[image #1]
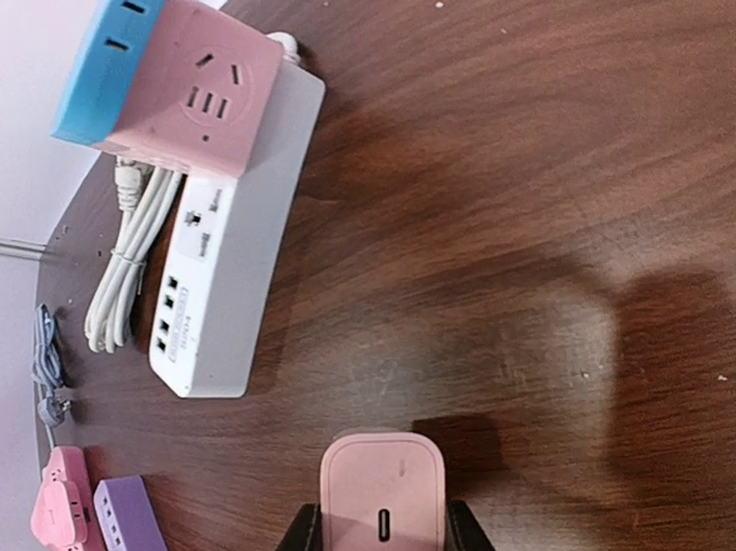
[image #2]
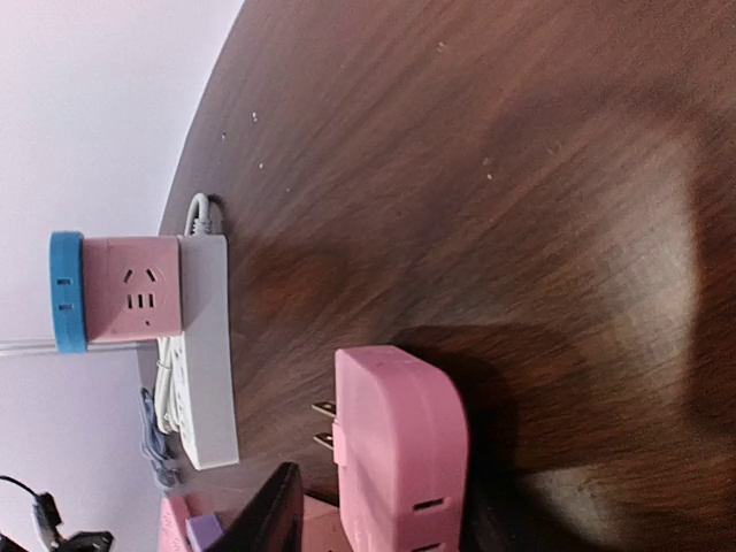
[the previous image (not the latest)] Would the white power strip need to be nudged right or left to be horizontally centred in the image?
right

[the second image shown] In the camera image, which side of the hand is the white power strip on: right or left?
left

